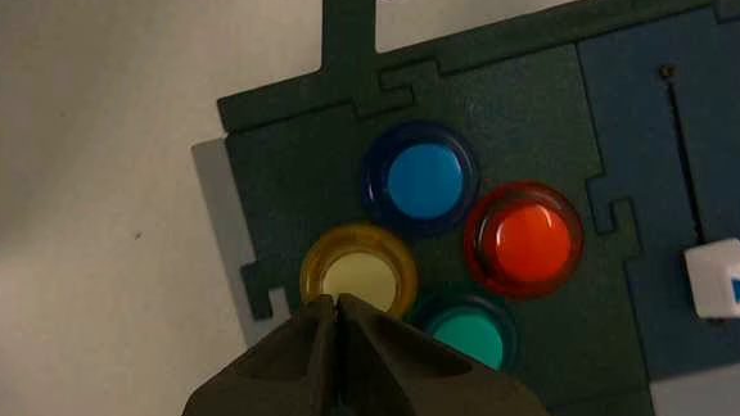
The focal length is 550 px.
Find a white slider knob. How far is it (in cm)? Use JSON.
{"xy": [726, 281], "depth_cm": 13.7}
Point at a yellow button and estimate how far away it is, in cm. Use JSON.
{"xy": [357, 270], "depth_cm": 14.9}
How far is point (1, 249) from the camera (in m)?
0.252
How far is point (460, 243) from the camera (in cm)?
15.3
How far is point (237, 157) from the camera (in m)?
0.154
